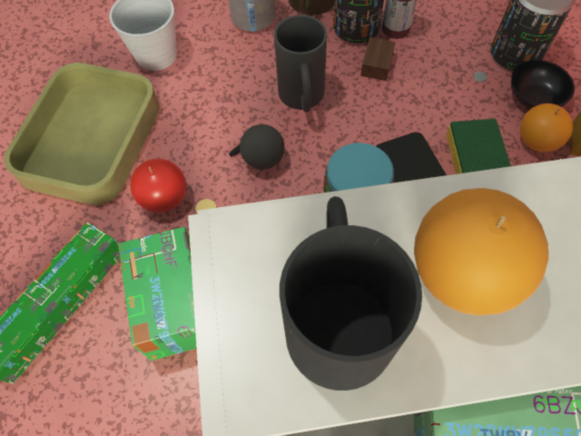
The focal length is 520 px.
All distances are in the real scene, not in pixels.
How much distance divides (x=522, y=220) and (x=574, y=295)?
0.10 metres

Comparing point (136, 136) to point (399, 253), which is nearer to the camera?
point (399, 253)

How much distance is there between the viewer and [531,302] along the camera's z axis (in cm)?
36.7

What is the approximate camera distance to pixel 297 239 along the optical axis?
1.293 feet

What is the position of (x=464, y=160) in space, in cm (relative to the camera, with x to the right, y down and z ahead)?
(21.5, -7.1, 64.3)

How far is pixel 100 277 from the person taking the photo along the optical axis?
61.0 centimetres

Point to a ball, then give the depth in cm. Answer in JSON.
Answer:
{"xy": [261, 146], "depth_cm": 63.1}

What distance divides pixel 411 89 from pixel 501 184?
13.98 inches

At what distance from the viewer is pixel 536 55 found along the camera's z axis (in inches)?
27.82

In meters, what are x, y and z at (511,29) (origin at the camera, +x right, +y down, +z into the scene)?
(0.293, -0.250, 0.688)

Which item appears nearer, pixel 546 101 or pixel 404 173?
pixel 404 173

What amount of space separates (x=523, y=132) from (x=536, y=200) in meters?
0.29

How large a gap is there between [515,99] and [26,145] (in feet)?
2.16

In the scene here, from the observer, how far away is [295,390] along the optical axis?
0.34 metres

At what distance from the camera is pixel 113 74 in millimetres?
714

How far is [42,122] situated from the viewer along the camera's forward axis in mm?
703

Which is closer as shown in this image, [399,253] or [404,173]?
[399,253]

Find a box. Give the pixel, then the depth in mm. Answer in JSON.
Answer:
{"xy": [45, 304], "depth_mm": 562}

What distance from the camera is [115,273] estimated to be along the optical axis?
0.62 metres
